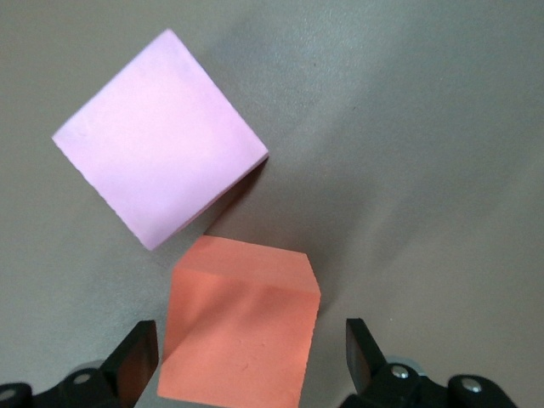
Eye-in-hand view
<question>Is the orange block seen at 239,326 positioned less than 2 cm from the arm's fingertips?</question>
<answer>no</answer>
